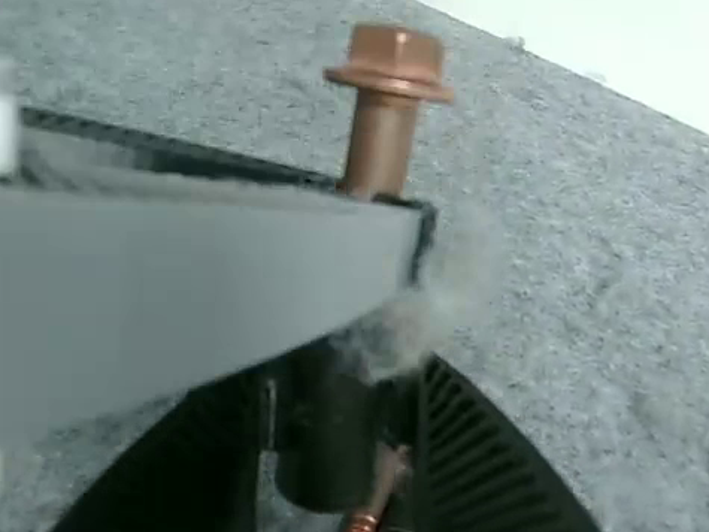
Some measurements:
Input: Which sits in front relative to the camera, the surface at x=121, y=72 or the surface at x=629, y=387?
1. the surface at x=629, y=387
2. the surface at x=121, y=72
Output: 1
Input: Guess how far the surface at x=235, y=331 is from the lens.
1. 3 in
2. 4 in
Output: 1
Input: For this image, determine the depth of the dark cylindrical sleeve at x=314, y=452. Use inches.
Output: 5 in
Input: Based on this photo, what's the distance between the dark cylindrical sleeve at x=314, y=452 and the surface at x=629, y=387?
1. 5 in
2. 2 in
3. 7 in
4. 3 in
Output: 3
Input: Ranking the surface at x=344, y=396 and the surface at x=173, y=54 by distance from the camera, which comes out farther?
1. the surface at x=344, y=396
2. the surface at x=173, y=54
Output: 2
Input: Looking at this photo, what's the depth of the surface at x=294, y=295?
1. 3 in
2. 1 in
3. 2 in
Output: 1
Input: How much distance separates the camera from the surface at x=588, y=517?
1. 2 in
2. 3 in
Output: 2
